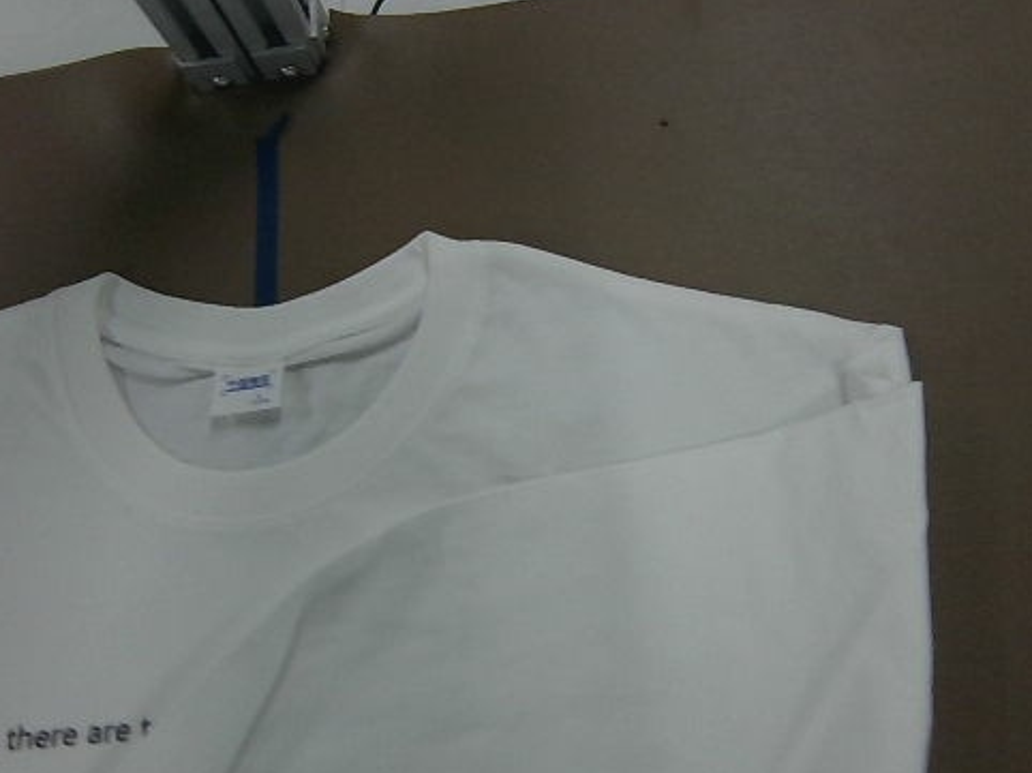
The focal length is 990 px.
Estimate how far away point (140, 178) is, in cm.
46.8
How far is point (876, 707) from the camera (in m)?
0.367
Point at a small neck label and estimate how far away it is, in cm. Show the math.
Pixel: (245, 392)
Opposite edges: (213, 394), (281, 388)
Apparent size = sqrt((281 - 213)^2 + (394 - 388)^2) = 68 px
Actual size: about 3.0 cm
Depth = focal length * actual size / apparent size = 990 * 3.0 / 68 = 43.7 cm
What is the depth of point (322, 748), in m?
0.379
